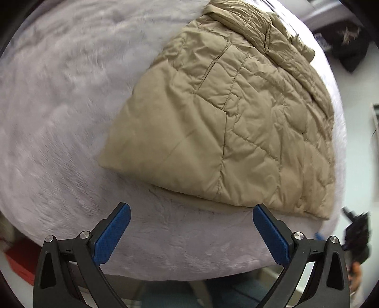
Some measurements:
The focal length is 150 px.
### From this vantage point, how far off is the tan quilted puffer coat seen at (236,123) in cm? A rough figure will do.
16 centimeters.

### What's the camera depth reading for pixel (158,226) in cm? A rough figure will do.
15 centimeters.

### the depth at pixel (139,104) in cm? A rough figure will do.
13 centimeters.

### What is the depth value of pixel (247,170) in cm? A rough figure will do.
16 centimeters.

